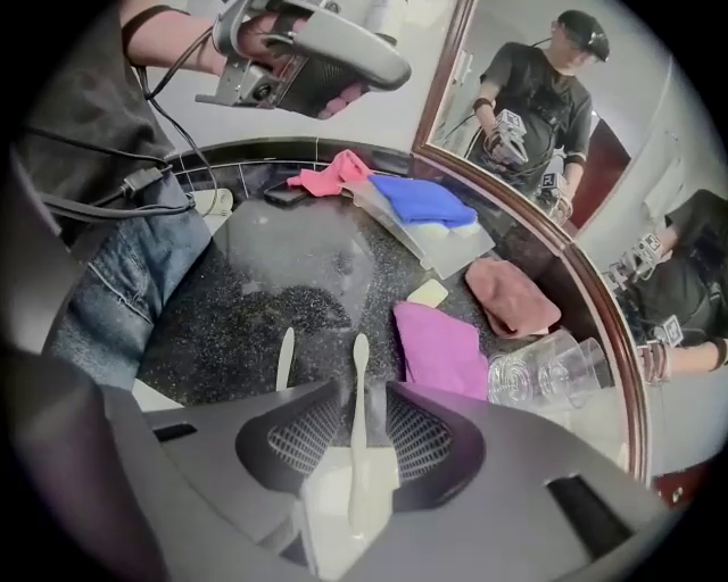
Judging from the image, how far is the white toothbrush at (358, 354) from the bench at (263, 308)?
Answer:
approximately 118mm
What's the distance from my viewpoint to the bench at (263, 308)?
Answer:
approximately 177mm
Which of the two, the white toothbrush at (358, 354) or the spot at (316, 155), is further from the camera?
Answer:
the spot at (316, 155)
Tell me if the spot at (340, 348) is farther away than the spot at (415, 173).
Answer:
no
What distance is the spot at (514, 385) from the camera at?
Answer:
approximately 136mm
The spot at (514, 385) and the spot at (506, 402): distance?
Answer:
approximately 22mm
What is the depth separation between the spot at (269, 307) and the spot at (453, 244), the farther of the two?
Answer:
approximately 60mm
